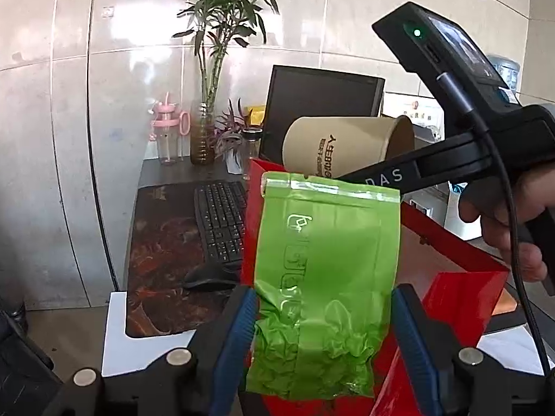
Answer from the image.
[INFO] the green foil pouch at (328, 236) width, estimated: 1.9 in
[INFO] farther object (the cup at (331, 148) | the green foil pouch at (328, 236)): The cup
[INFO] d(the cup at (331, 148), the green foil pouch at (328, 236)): 5.1 in
